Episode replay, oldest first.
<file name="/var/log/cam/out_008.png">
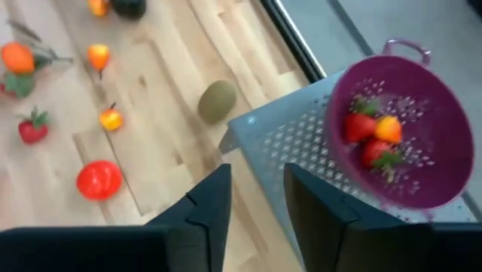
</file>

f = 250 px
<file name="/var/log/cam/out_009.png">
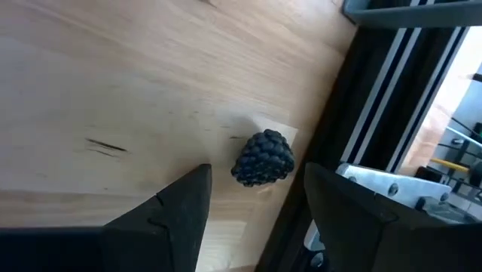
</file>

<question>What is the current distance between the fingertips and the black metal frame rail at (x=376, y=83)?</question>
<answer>69 mm.</answer>
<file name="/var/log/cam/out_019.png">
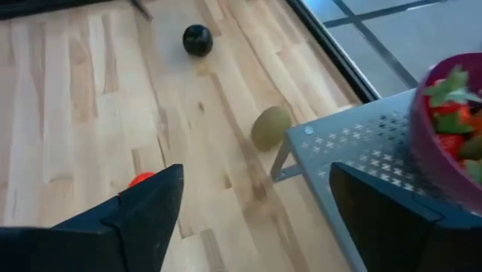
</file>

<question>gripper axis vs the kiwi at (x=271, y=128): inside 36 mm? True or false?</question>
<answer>False.</answer>
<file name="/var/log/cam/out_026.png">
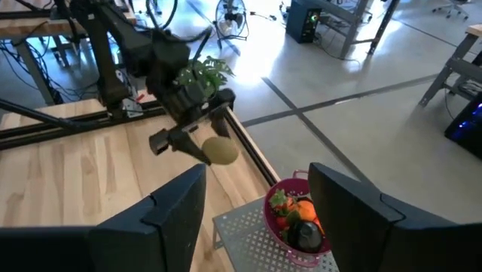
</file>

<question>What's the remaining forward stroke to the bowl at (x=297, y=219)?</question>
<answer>267 mm.</answer>
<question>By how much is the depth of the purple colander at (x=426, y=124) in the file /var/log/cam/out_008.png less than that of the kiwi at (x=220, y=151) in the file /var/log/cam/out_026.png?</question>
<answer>156 mm.</answer>
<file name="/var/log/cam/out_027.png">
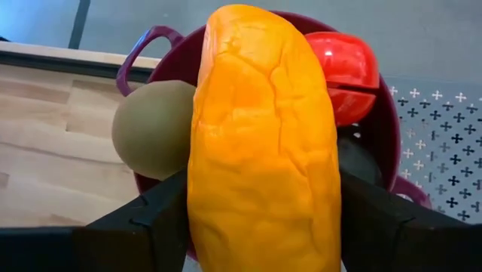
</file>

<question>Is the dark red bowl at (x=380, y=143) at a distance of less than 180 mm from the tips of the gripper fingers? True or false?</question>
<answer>True.</answer>
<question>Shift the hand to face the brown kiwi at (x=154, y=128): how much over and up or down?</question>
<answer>Left by 49 mm, then up by 19 mm.</answer>
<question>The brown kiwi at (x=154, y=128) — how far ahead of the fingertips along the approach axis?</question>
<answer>10 mm.</answer>
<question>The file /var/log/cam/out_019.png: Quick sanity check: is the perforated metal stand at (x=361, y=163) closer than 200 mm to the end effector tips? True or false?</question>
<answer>True.</answer>
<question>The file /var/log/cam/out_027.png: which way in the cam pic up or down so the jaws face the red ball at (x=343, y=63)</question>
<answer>Up.</answer>
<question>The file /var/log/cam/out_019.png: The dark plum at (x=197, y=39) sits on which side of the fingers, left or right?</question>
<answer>Left.</answer>
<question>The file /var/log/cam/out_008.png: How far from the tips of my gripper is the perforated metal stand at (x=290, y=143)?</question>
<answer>175 mm.</answer>
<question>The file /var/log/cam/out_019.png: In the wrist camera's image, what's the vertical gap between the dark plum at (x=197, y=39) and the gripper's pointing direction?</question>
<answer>Up by 59 mm.</answer>
